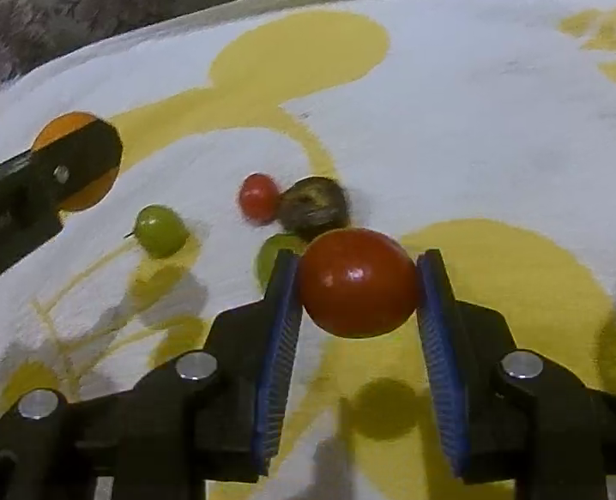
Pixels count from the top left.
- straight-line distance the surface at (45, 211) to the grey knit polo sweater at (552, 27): not in view
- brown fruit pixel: (314, 208)
